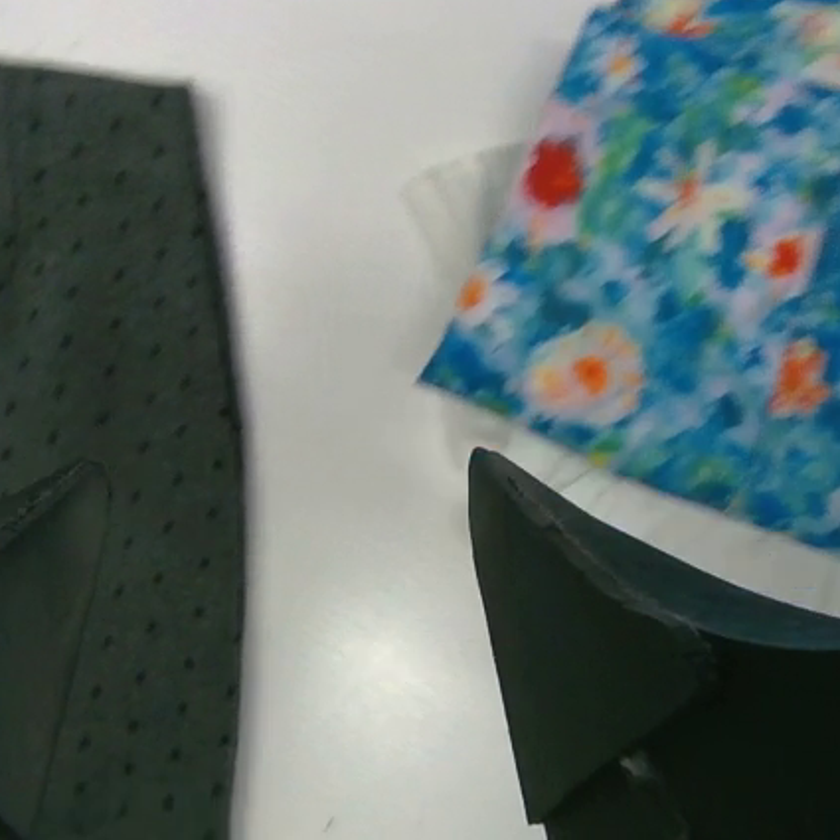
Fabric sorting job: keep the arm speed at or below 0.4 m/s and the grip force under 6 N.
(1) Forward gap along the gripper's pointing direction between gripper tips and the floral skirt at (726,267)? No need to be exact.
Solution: 0.12 meters
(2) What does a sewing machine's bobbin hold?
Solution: The lower thread
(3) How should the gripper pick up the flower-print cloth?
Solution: Pinch it gently near an edge and lift slowly so it doesn't bunch up or slip.
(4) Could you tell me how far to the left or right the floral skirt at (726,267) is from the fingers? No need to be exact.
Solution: right: 0.15 meters
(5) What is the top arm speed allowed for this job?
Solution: The arm may move at up to 0.4 m/s.
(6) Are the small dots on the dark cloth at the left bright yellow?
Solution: No, the dots are black.
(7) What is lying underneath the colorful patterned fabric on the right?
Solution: A whitish piece of material is partly sticking out from under the colorful fabric.
